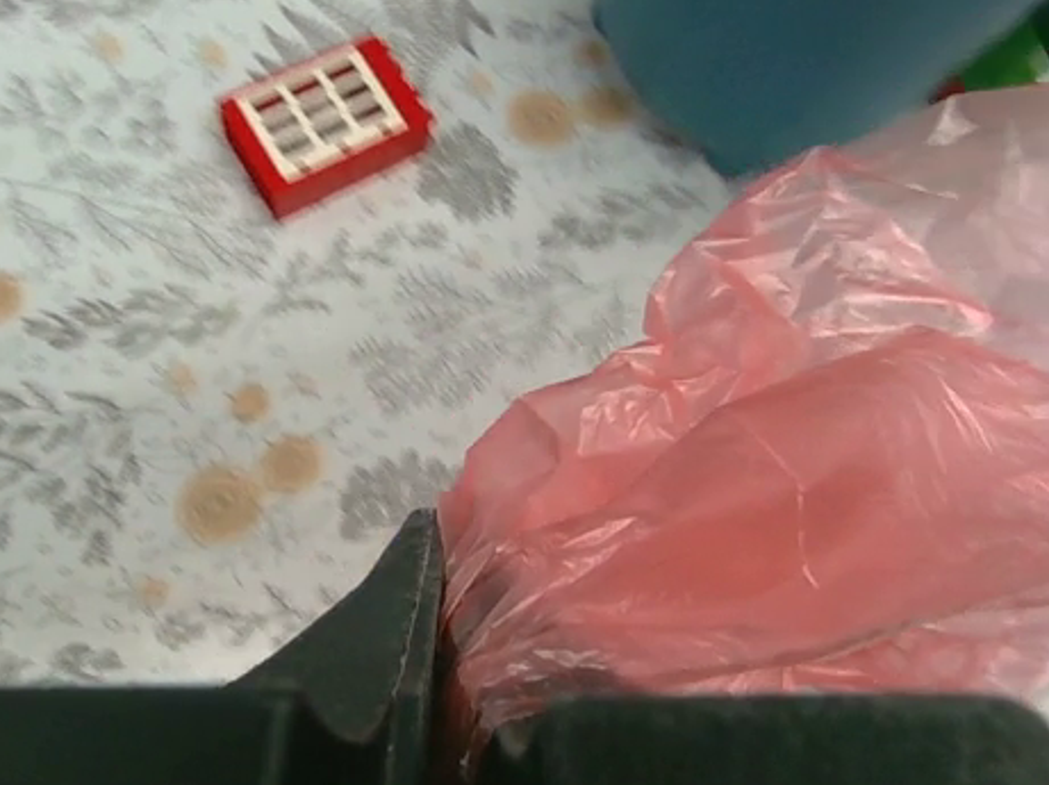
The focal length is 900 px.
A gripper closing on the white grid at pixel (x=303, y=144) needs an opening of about 7 centimetres.
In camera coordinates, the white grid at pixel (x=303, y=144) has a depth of 47 centimetres.
